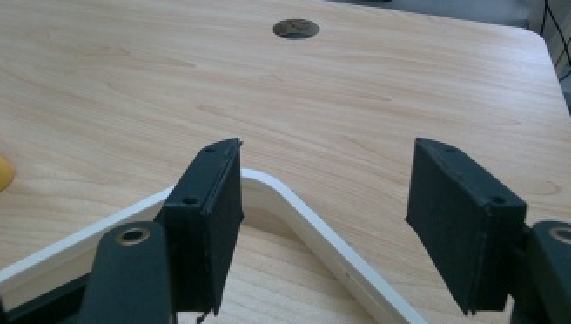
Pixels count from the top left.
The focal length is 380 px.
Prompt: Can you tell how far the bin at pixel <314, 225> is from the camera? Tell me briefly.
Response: Roughly 18.7 cm from the viewpoint.

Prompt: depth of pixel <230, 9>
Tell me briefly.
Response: The depth is 43.2 cm.

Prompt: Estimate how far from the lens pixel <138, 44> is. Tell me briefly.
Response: That's 37.5 cm.

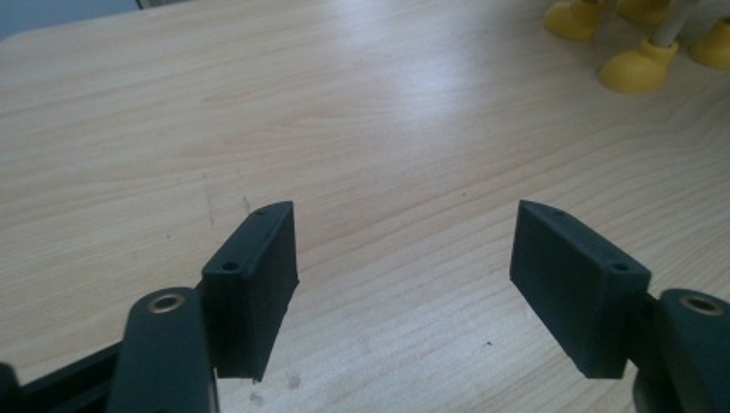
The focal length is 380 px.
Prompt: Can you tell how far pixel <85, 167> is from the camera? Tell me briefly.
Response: Roughly 24.1 cm from the viewpoint.

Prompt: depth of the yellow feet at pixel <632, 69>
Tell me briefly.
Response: The depth is 27.4 cm.

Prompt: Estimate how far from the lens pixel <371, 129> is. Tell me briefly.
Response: That's 25.9 cm.

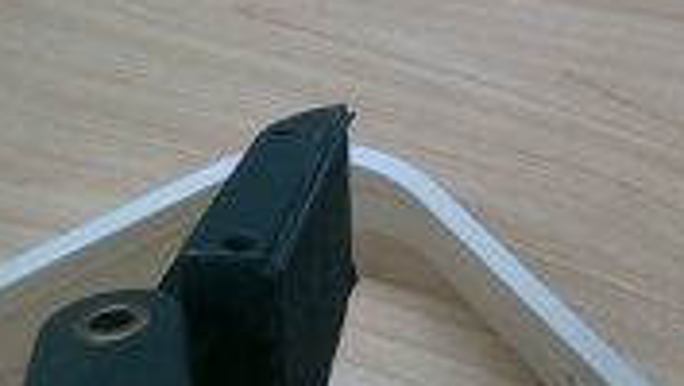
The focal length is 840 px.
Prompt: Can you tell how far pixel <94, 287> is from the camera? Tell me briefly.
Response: Roughly 20.0 cm from the viewpoint.

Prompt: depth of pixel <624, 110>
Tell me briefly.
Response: The depth is 24.5 cm.

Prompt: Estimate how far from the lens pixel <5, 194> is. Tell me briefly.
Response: That's 24.9 cm.

